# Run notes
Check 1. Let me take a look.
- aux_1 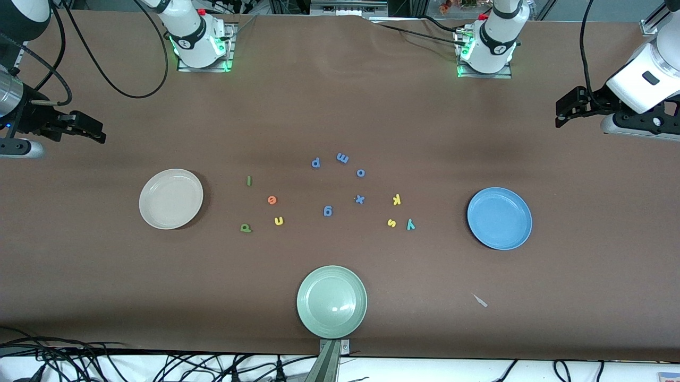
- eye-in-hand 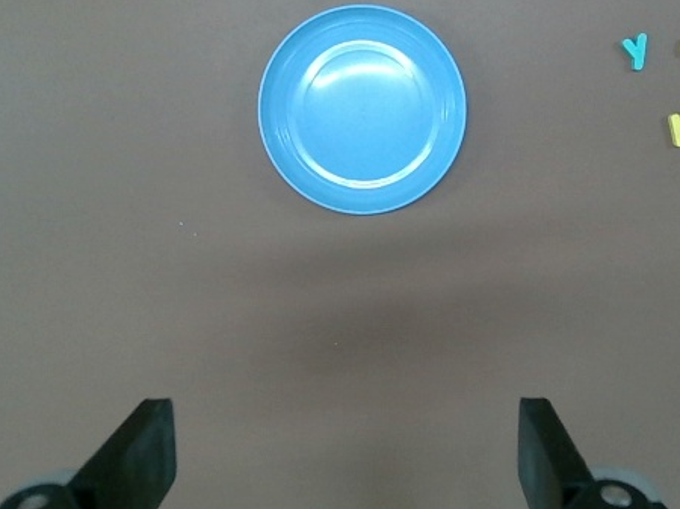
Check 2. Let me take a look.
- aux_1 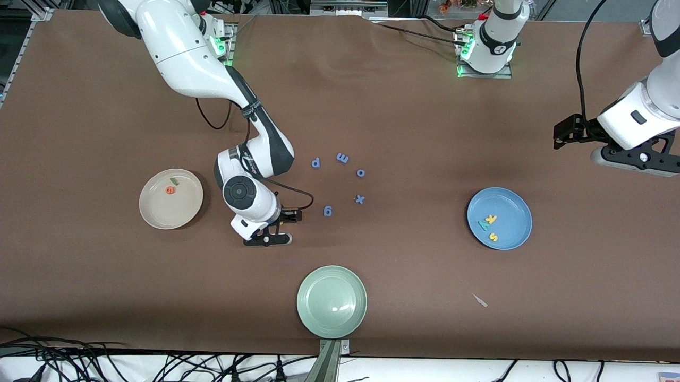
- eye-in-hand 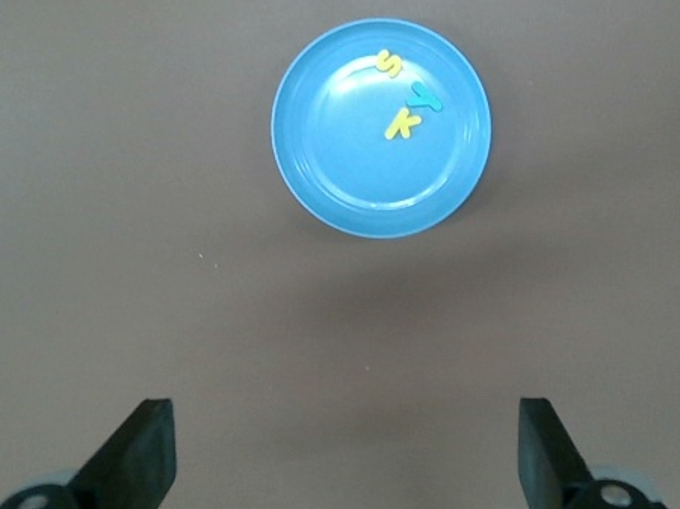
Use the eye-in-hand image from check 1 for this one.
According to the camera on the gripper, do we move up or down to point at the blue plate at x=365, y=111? In image space, the end effector points at the blue plate at x=365, y=111 after moving up.
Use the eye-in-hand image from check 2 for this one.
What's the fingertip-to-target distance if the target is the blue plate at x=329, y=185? Measured at the fingertips, my distance to the blue plate at x=329, y=185 is 39.4 cm.
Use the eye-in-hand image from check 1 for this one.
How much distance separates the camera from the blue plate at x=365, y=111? The camera sees the blue plate at x=365, y=111 at a depth of 57.0 cm.
